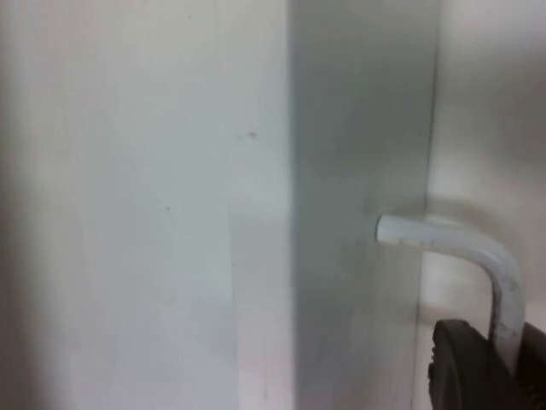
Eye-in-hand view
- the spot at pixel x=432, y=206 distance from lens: 0.133 metres
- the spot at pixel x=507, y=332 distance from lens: 0.110 metres
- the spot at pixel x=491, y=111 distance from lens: 0.120 metres
